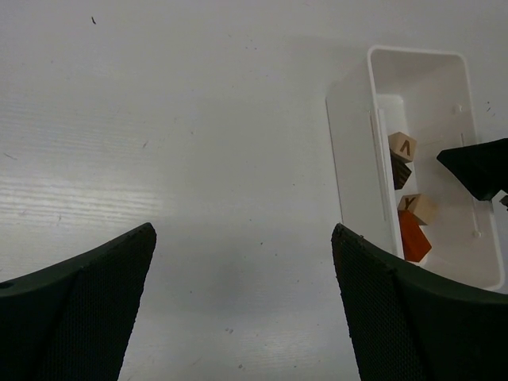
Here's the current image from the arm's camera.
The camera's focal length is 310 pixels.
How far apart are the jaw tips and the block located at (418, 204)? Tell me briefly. Measured at the fingertips, my distance to the block located at (418, 204) is 313 mm.
